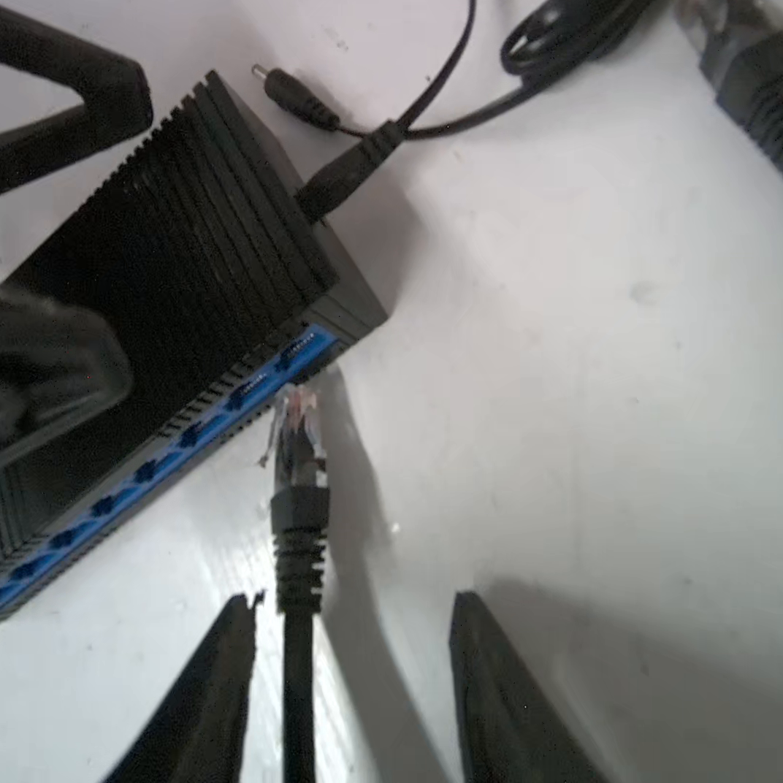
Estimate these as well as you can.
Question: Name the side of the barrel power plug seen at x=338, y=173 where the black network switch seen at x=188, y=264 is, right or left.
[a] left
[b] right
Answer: a

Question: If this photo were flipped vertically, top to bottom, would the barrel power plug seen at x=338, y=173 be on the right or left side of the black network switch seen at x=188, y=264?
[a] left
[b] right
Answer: b

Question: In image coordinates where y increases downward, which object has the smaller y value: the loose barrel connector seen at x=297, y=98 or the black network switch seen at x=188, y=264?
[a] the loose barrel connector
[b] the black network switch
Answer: a

